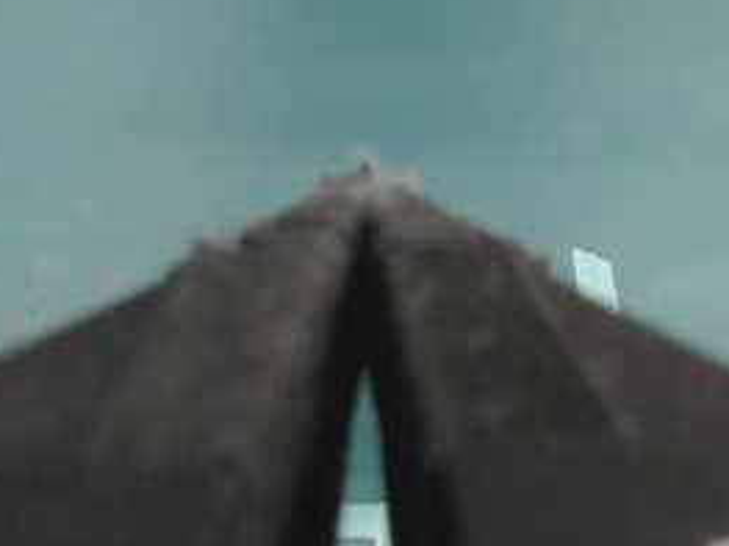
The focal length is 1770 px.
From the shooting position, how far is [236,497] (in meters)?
0.07

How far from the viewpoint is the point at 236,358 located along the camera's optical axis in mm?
85

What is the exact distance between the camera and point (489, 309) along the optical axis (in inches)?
3.64

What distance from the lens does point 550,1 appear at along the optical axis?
719 millimetres

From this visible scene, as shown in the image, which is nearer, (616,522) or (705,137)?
(616,522)

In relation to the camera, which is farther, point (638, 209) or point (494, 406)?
point (638, 209)

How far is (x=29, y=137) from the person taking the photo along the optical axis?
0.63 meters

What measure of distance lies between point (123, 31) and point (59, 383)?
0.62m

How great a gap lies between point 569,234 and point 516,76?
9.8 centimetres

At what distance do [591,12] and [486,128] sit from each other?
0.319ft

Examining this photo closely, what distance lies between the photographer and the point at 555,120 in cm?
65.1

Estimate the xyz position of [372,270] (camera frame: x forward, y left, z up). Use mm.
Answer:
(111, -1, 0)

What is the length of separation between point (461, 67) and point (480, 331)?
0.59 meters

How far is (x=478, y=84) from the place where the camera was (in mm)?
667

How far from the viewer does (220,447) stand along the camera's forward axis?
0.07 m

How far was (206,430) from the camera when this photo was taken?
7.6cm

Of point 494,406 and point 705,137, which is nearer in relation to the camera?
point 494,406

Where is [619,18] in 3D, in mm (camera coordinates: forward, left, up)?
(708, -103, 103)

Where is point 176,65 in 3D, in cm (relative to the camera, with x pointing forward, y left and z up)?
(66.8, 7.2, 7.9)

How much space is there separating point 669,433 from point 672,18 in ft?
2.15

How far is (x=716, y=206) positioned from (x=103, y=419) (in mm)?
556
